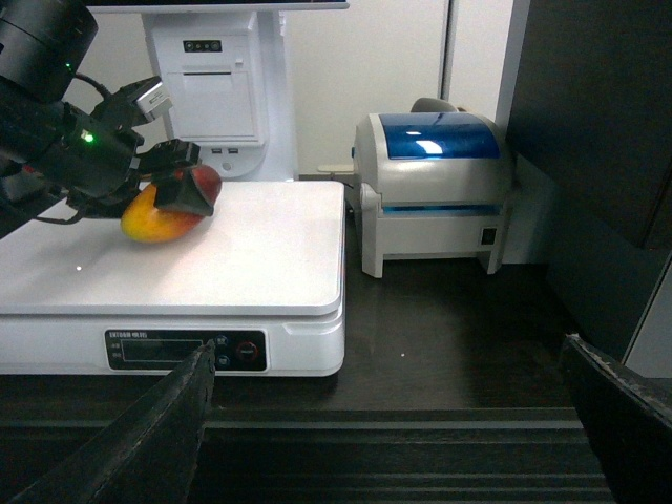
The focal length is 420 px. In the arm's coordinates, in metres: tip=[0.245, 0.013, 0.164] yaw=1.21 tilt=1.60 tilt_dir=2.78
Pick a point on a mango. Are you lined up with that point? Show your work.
Mango: at (159, 221)
Going straight down, the gripper lands: below the image
Error right in the image ≈ -0.177 m
Error up in the image ≈ 0.267 m
Image right, in the arm's axes = (cos(yaw), sin(yaw)) = (cos(1.21), sin(1.21)) = (0.353, 0.936)
Image up, in the arm's axes = (-sin(yaw), cos(yaw)) = (-0.936, 0.353)
Move = error right × image right + error up × image up = -0.177 × (0.353, 0.936) + 0.267 × (-0.936, 0.353) = (-0.312, -0.071) m
New position = tip + move = (0.245, 0.013) + (-0.312, -0.071) = (-0.067, -0.058) m
Length of the move = √((-0.312)² + (-0.071)²) = 0.320 m
Lined up (within 0.02 m)? 0.320 ≥ 0.02, so no
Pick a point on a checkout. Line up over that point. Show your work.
Checkout: at (441, 316)
Going straight down, the gripper lands: below the image
Error right in the image ≈ 0.095 m
Error up in the image ≈ 0.301 m
Image right, in the arm's axes = (cos(yaw), sin(yaw)) = (cos(1.21), sin(1.21)) = (0.353, 0.936)
Image up, in the arm's axes = (-sin(yaw), cos(yaw)) = (-0.936, 0.353)
Move = error right × image right + error up × image up = 0.095 × (0.353, 0.936) + 0.301 × (-0.936, 0.353) = (-0.248, 0.195) m
New position = tip + move = (0.245, 0.013) + (-0.248, 0.195) = (-0.003, 0.208) m
Length of the move = √((-0.248)² + 0.195²) = 0.315 m
Already lined up (within 0.02 m)? 0.315 ≥ 0.02, so no
